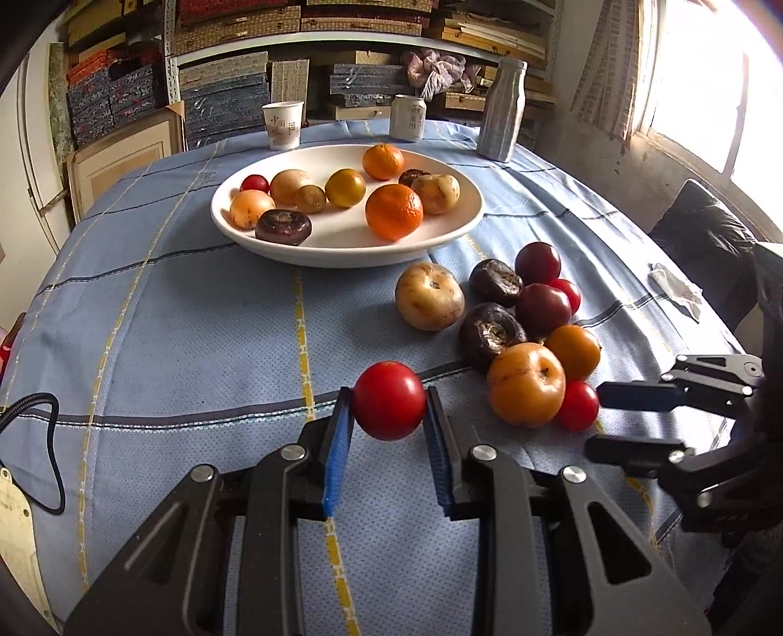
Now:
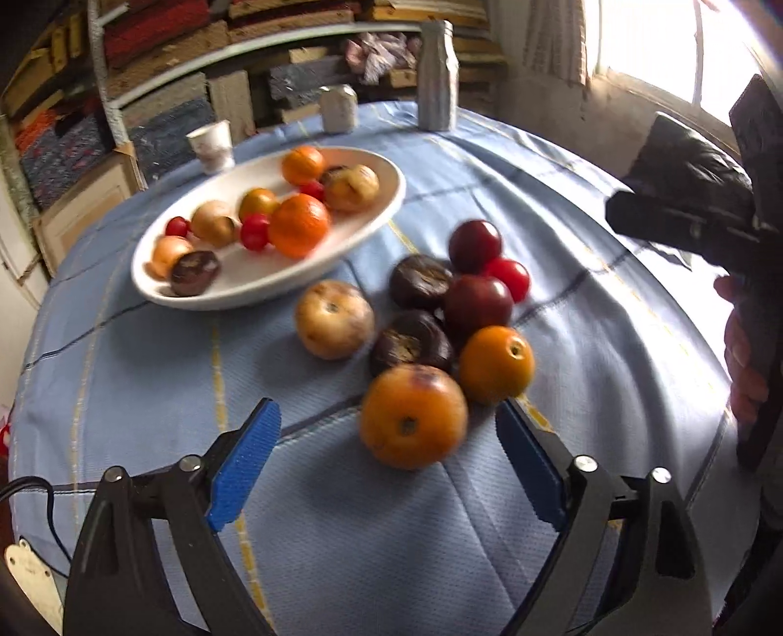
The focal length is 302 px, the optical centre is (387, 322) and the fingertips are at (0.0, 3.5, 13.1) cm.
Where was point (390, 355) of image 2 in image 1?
[485, 334]
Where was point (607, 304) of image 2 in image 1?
[633, 332]
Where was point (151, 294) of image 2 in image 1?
[239, 235]
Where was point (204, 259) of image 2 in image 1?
[297, 217]
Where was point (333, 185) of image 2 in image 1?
[424, 185]
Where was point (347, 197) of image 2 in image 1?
[435, 199]
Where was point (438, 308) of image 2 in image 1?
[513, 306]
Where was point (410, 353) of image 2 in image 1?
[498, 336]
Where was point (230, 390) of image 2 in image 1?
[315, 343]
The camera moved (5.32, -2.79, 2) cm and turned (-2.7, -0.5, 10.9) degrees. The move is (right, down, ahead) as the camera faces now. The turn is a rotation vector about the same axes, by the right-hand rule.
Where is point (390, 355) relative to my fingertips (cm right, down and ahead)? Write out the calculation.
In image 1: (485, 334)
Lens distortion: small
With the camera's turn undone = (485, 334) rotated by (2.7, 0.5, -10.9) degrees = (487, 301)
Disparity in x = 487 - 390 = 97 px
Pixels from centre = 487 - 387 = 100 px
Depth = (focal length * move right - pixels from centre * move ahead) / disparity = (302 * 5.32 - 100 * 2) / 97 = (1606.64 - 200) / 97 = 1406.64 / 97 = 14.5 cm
Right of the camera = (x - centre x) * depth / focal length = (390 - 387) * 14.5 / 302 = 0.1 cm
Down from the camera = (y - centre y) * depth / focal length = (355 - 322) * 14.5 / 302 = 1.6 cm
From the fingertips = (right, down, depth) - fingertips = (0.1, 1.6, 14.5) - (0.0, 3.5, 13.1) = (0.1, -1.9, 1.4) cm
Between the fingers? no
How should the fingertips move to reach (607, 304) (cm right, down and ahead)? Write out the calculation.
In image 1: (633, 332)
Lens distortion: too large to triangulate
Depth: about 16.9 cm
Right of the camera: about 15.3 cm
Down from the camera: about -1.3 cm
From the fingertips = (right, down, depth) - fingertips = (15.3, -1.3, 16.9) - (0.0, 3.5, 13.1) = (15.3, -4.8, 3.8) cm
Between the fingers? no
